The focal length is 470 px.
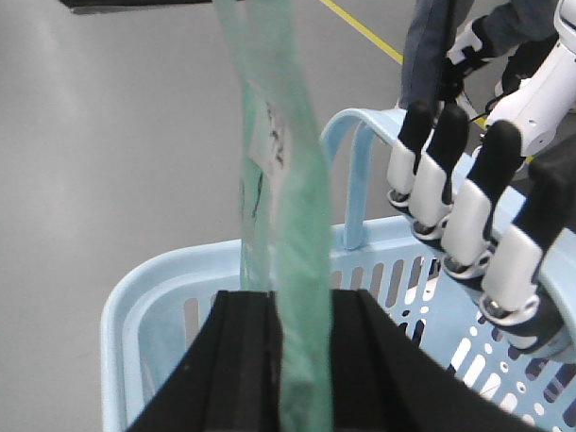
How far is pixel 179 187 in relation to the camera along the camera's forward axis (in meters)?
1.451

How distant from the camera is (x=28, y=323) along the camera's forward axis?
1093 millimetres

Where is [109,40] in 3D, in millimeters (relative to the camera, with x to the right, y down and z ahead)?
(-791, -782, 2060)

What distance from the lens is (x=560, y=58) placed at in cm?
60.4

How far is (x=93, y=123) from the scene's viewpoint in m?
1.612

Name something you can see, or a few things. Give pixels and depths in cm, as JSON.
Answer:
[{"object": "handle", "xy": [362, 177], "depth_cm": 27.9}, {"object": "mint-green pouch", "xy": [277, 177], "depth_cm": 10.4}, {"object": "open light-blue basket", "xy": [150, 301], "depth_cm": 26.7}]

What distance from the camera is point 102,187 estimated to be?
1402 mm

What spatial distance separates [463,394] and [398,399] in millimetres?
11

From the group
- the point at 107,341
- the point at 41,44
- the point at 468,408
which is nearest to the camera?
the point at 468,408

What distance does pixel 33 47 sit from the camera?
6.284 ft

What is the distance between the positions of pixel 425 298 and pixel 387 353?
30.6 centimetres

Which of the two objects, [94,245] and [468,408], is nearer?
[468,408]

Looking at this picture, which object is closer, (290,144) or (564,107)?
(290,144)

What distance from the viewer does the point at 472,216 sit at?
0.142 meters

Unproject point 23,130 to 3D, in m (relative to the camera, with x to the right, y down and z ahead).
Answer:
(-0.865, -0.281, 1.537)

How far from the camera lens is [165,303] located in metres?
0.276

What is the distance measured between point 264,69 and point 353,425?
72 mm

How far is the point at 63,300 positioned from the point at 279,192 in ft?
3.898
